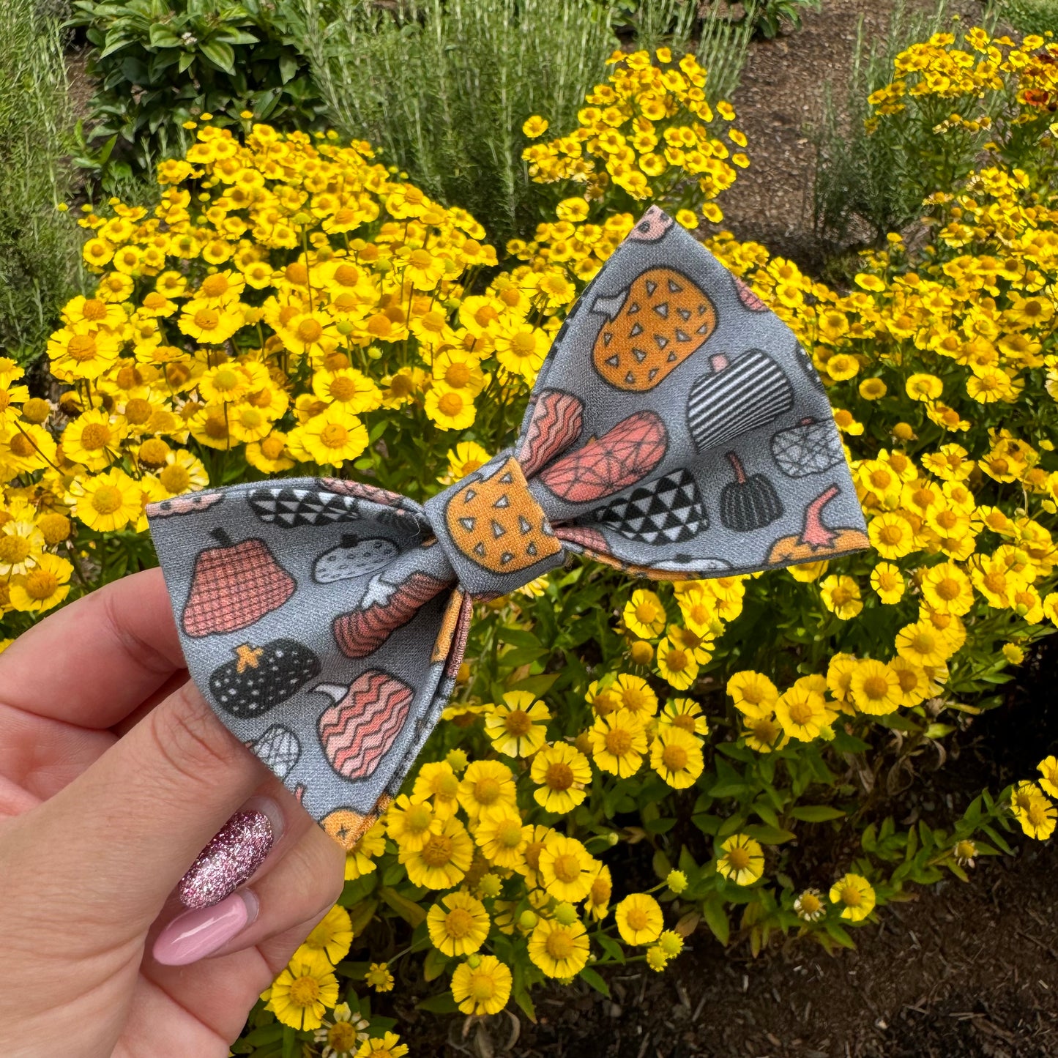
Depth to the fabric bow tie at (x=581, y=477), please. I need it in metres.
~0.209 m

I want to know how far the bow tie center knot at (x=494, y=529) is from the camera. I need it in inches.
~7.7 in

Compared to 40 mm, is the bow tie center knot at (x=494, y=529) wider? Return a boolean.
false

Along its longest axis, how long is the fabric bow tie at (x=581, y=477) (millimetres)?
~110 mm

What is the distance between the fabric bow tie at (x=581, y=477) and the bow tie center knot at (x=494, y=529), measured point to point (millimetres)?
~21 mm

